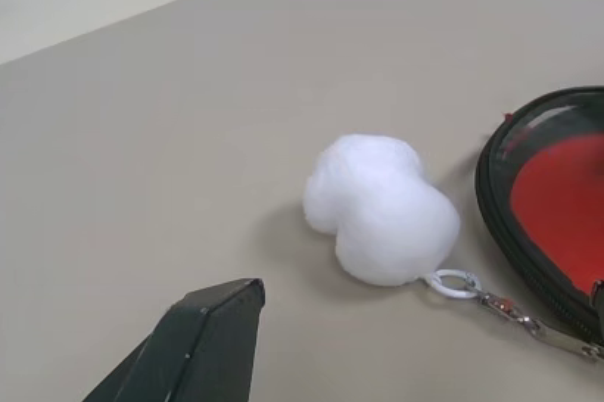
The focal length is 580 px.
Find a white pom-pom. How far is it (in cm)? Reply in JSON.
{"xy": [369, 193], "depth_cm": 21.2}
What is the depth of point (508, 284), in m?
0.227
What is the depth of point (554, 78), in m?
0.344
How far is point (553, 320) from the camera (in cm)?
21.4
